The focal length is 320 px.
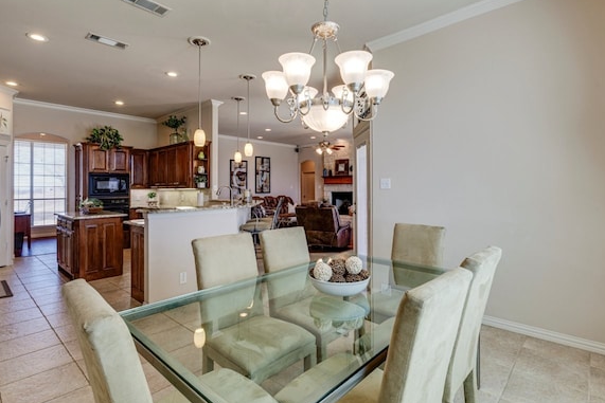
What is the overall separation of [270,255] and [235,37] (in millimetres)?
2443

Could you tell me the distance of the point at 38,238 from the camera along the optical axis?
8112mm

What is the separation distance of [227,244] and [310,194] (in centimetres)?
1016

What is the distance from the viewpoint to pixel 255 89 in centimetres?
527

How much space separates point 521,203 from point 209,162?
207 inches

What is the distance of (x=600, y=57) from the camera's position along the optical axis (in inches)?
91.0

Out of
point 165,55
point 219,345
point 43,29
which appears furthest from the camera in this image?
point 165,55

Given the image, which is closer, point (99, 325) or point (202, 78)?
point (99, 325)

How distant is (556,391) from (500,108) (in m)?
2.13

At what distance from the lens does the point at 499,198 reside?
9.10 feet

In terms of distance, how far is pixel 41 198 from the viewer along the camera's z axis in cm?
819

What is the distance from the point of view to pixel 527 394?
76.5 inches

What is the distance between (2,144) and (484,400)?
7.06 metres

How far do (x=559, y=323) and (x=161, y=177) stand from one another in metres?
6.87

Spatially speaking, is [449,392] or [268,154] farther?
[268,154]

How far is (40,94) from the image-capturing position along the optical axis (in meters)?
5.51

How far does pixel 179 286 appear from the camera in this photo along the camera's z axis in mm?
3582

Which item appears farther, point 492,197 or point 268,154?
point 268,154

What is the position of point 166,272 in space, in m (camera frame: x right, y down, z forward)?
(-1.46, 0.76, 3.44)

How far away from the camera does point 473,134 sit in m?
2.89

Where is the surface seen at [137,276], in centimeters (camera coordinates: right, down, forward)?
(-187, 85, 362)

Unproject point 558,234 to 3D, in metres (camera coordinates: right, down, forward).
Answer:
(2.05, 0.26, 2.53)

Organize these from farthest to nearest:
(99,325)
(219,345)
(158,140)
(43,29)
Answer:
(158,140) > (43,29) > (219,345) > (99,325)
